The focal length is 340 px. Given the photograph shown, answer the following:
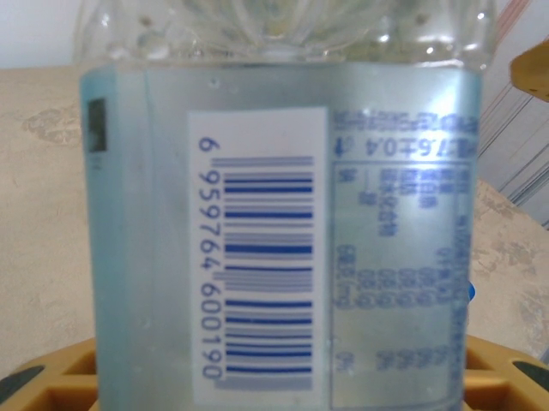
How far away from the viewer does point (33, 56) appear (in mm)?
517

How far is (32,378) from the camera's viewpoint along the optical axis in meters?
0.06

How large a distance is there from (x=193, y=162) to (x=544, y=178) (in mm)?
746

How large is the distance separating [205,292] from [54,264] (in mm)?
331

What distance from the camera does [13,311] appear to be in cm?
27.9

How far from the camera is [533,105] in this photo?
584 millimetres

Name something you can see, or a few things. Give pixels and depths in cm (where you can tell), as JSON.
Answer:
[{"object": "clear blue-labelled plastic bottle", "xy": [283, 240]}, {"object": "barcode", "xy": [257, 265], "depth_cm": 5.0}]

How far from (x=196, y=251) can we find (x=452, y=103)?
44 mm

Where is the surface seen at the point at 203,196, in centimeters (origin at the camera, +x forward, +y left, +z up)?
(5.0, 1.0, 0.1)

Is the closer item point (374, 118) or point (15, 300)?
point (374, 118)

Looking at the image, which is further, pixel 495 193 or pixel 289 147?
pixel 495 193

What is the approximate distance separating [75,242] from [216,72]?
0.35m

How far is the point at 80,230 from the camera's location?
0.34 metres

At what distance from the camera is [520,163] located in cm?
62.0

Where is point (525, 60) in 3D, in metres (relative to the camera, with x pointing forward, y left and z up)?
(0.191, -0.147, 0.083)

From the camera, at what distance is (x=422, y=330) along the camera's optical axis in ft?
0.17

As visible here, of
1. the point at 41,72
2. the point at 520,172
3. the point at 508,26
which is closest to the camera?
the point at 41,72

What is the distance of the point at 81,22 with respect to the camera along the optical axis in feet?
1.71
